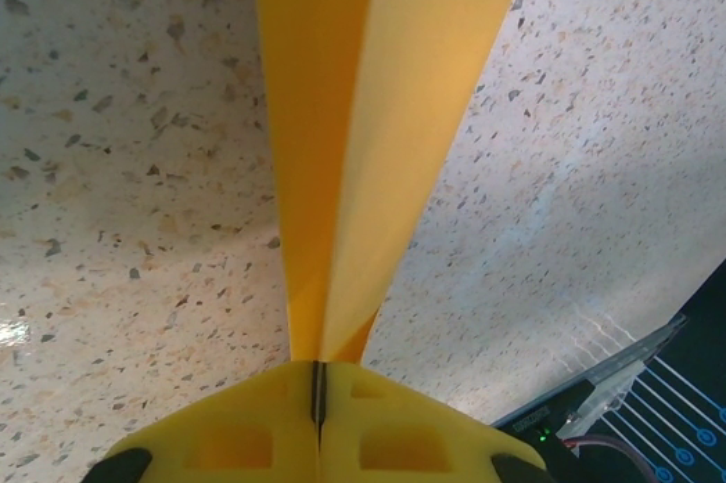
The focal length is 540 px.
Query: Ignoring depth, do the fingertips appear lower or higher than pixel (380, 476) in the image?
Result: higher
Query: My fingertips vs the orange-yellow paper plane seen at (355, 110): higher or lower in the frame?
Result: lower
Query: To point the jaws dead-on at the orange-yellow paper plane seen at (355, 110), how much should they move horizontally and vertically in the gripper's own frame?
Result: right by 0.6 centimeters; up by 4.3 centimeters
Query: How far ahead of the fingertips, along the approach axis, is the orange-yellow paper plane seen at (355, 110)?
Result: about 2.2 centimeters
